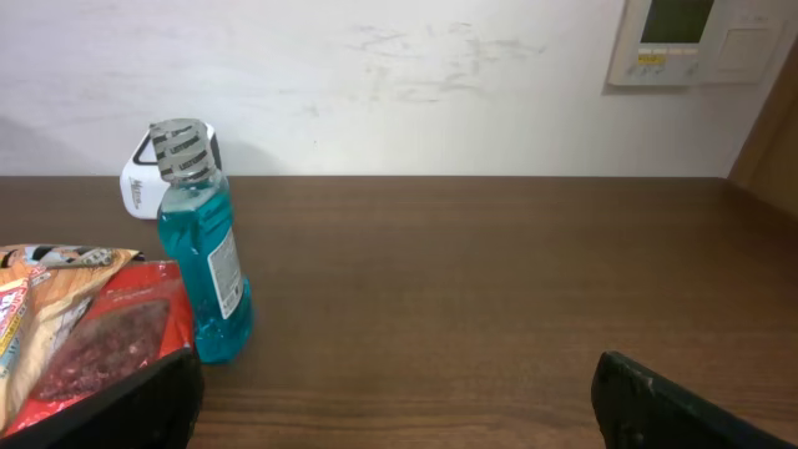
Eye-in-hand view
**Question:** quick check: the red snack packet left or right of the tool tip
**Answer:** left

